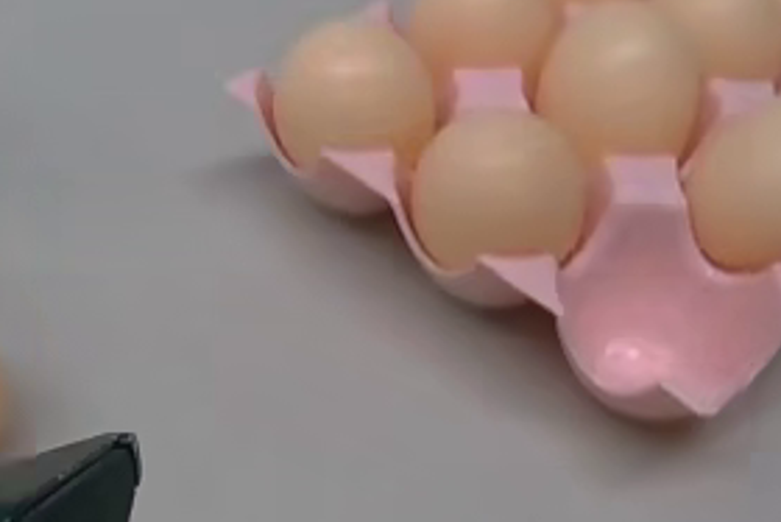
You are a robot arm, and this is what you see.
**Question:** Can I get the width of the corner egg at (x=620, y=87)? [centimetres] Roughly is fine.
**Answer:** It's about 4 cm across.

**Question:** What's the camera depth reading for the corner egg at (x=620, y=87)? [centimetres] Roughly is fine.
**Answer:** 25 cm, roughly.

